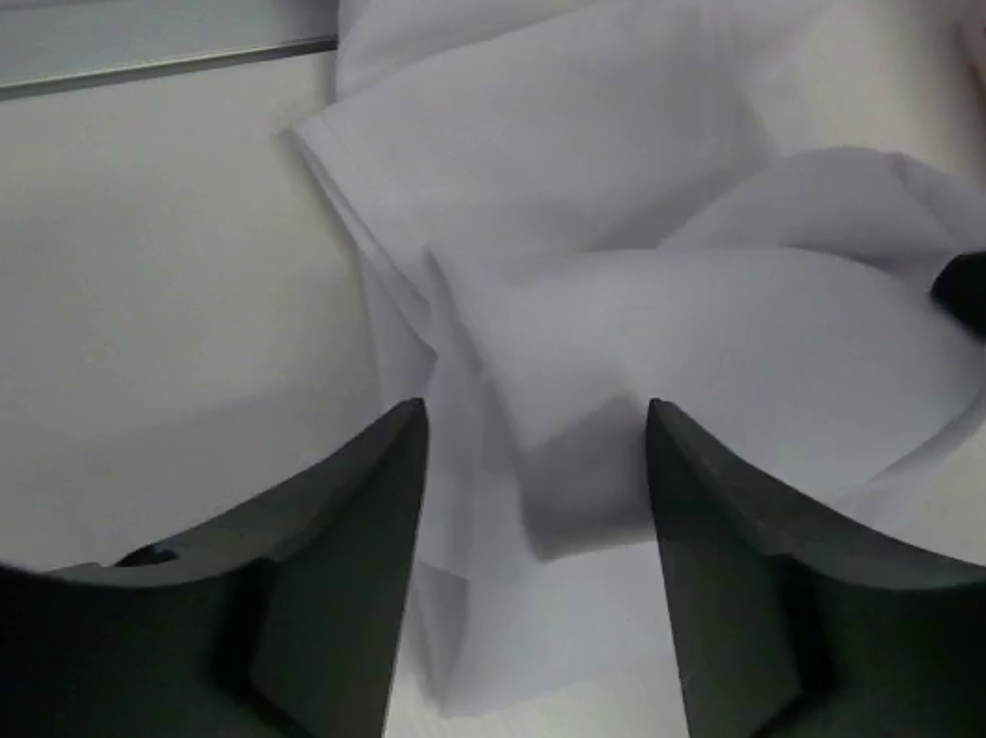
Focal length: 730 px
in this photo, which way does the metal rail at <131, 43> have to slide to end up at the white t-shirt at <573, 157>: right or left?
right
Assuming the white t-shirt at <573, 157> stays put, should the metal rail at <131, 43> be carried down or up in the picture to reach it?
down
